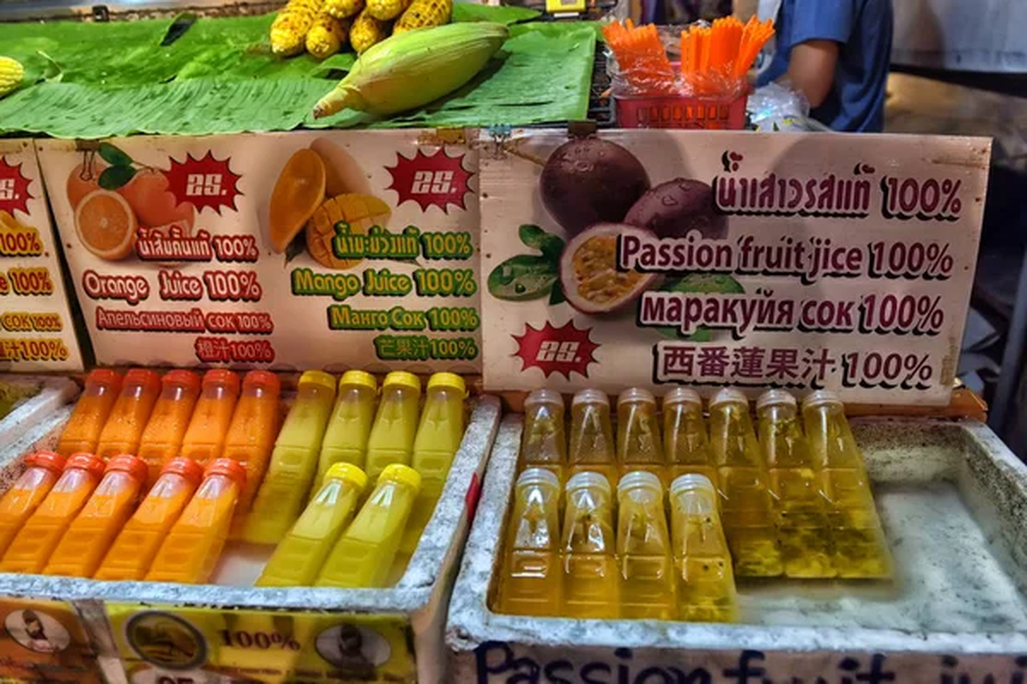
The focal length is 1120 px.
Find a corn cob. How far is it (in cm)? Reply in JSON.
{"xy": [415, 69], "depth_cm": 114.9}
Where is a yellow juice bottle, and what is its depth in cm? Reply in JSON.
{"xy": [743, 488], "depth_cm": 105.7}
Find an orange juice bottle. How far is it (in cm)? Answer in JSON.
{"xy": [100, 518], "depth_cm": 104.5}
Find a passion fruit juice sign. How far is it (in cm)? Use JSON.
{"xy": [731, 260], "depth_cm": 109.9}
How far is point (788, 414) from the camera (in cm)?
110.7
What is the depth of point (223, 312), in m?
1.203
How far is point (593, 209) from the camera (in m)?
1.089
